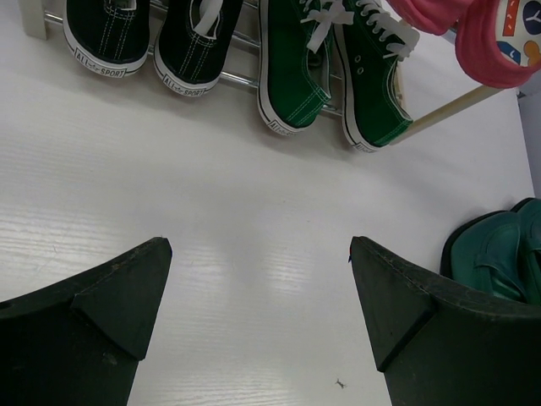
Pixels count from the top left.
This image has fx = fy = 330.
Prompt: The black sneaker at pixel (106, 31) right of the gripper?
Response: no

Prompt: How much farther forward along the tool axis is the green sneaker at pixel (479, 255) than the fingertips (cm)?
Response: The green sneaker at pixel (479, 255) is 15.5 centimeters ahead.

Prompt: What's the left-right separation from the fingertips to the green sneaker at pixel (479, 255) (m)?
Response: It's 0.297 meters right.

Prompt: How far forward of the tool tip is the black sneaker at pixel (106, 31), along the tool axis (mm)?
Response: Approximately 183 millimeters.

